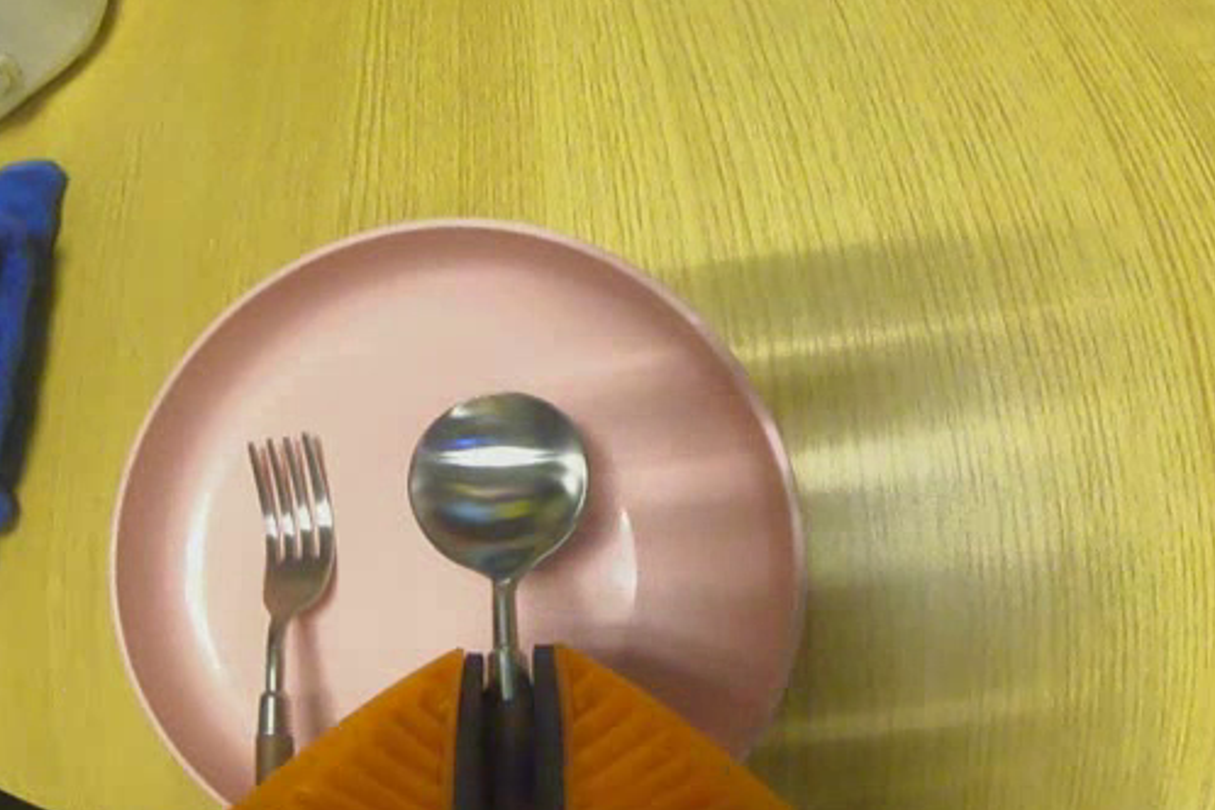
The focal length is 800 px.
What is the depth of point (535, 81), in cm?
26.4
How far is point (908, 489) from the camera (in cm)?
17.9
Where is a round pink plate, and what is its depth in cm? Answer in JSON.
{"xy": [691, 418], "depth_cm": 18.9}
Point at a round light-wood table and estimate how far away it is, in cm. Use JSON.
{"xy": [935, 74], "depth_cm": 21.8}
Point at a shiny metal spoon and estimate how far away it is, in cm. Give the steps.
Position in the image: (498, 489)
Edge pixels: (414, 511), (547, 557)
Size in the image = sqrt((547 - 414)^2 + (557 - 511)^2) = 141 px
Real size ≈ 3.1 cm
Depth = focal length * real size / size in the image = 800 * 3.1 / 141 = 17.6 cm
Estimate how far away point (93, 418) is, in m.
0.273
